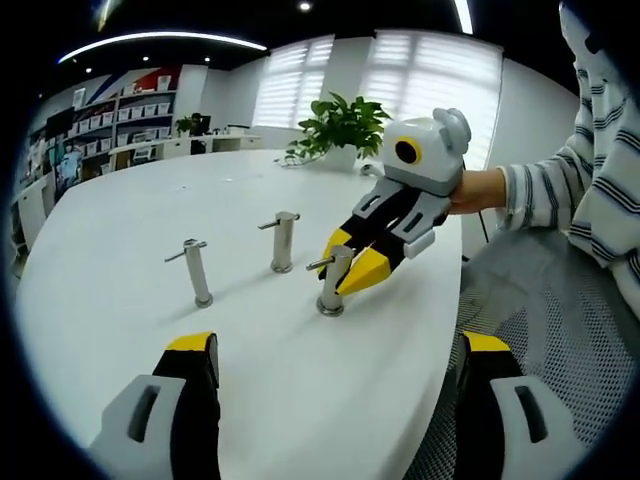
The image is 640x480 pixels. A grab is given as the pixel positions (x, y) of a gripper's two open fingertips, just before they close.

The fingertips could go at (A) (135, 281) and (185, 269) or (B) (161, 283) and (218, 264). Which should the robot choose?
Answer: B

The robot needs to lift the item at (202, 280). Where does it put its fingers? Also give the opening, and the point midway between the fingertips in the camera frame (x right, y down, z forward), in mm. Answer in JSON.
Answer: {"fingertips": [[181, 259], [217, 288]], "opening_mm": 58, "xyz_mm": [-116, 24, 153]}

